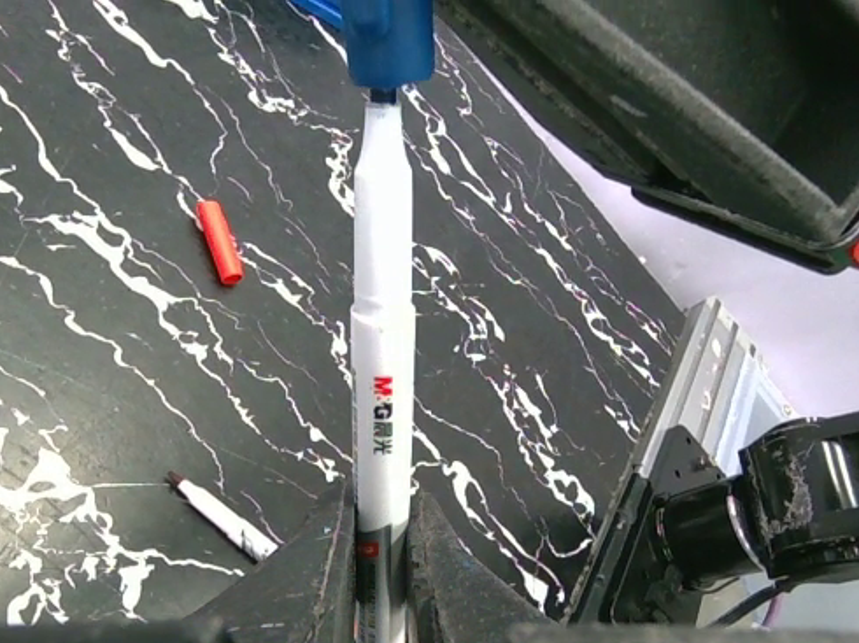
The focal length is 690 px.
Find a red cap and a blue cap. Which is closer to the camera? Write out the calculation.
Red cap: at (218, 233), depth ≈ 33.7 cm
Blue cap: at (390, 30), depth ≈ 7.9 cm
Comparison: 7.9 < 33.7
Closer to the camera: blue cap
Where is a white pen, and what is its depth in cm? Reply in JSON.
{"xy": [381, 251], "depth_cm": 9.7}
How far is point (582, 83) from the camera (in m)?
0.090
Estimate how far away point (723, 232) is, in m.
0.128
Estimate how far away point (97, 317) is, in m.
0.296
